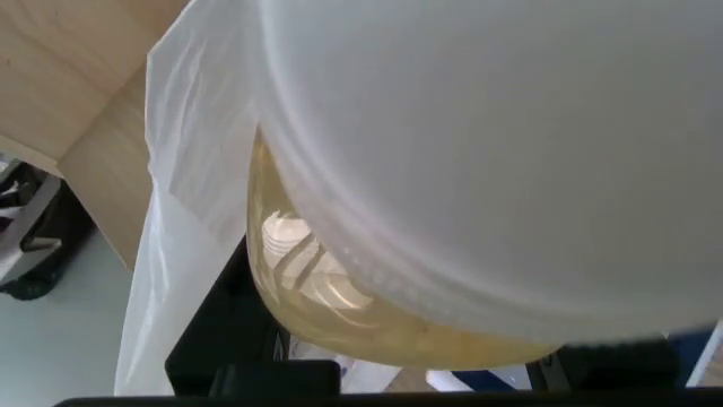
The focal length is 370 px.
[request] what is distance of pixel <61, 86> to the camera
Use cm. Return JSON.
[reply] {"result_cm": 47.1}
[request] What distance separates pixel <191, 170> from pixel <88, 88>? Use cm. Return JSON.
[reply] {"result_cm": 43.5}
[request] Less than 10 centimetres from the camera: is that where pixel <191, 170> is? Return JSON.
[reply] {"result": false}
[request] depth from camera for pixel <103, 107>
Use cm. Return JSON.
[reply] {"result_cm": 51.4}
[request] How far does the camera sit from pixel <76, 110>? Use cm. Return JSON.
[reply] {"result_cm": 49.4}
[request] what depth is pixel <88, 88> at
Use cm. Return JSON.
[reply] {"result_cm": 49.2}
